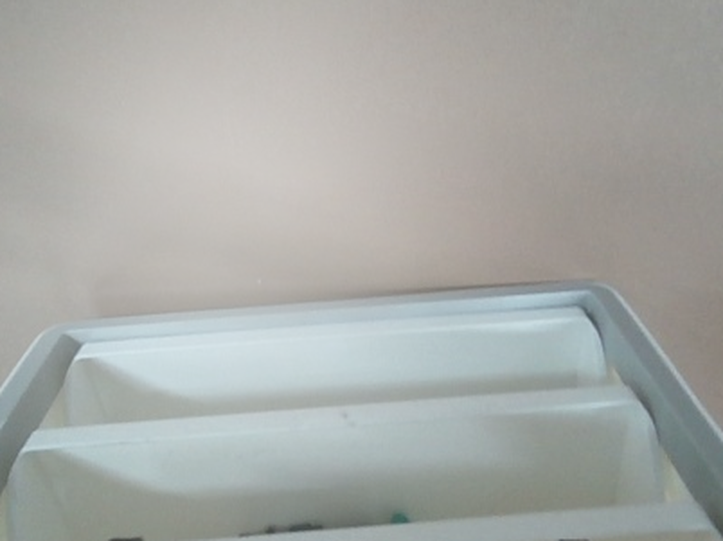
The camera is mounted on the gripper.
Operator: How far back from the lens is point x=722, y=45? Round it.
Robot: 30 centimeters.
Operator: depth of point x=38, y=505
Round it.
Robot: 28 centimeters.
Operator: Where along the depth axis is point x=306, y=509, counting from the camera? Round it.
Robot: 30 centimeters.
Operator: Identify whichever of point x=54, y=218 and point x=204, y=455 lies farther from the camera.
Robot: Point x=54, y=218.
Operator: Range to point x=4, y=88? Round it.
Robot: 32 centimeters.
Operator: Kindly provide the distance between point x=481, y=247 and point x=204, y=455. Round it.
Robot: 16 centimeters.
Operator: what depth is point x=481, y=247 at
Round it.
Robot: 34 centimeters.
